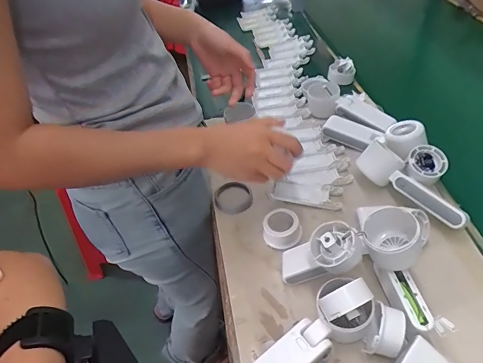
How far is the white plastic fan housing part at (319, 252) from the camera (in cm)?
44.7
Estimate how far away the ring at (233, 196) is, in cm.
58.1
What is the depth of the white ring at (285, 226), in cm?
51.4
